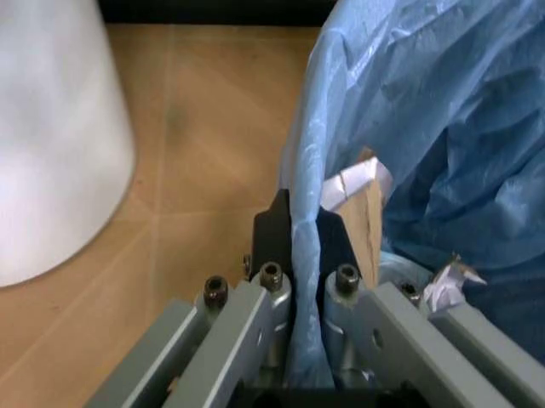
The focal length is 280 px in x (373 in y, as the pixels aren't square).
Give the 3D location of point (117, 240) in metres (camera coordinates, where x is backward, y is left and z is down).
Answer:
(-0.452, 0.251, 0.042)

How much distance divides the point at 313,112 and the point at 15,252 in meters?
0.45

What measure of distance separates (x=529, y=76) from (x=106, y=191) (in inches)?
19.92

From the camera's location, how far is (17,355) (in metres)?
0.37

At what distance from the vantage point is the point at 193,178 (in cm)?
51.9

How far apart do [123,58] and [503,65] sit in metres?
0.68

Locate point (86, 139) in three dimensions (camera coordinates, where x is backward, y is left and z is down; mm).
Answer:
(-376, 252, -69)

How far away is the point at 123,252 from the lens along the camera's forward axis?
44.6 centimetres

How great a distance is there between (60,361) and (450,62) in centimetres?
49.5

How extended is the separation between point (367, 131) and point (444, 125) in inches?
2.00

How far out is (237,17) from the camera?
2.392ft

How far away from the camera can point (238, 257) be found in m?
0.47

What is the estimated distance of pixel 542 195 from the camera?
0.17 metres

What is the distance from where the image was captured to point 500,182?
0.602ft

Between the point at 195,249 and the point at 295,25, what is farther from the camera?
the point at 295,25

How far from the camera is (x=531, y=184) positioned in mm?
173

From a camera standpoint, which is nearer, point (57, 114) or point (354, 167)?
point (354, 167)

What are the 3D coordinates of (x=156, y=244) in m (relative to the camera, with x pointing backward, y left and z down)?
(-0.459, 0.189, 0.047)

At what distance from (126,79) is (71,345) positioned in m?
0.41

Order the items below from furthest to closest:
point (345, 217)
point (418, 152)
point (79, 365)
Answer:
1. point (79, 365)
2. point (418, 152)
3. point (345, 217)

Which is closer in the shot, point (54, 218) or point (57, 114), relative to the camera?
point (57, 114)

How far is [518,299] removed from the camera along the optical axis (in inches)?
7.42

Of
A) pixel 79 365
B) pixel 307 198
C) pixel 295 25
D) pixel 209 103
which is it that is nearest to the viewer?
pixel 307 198
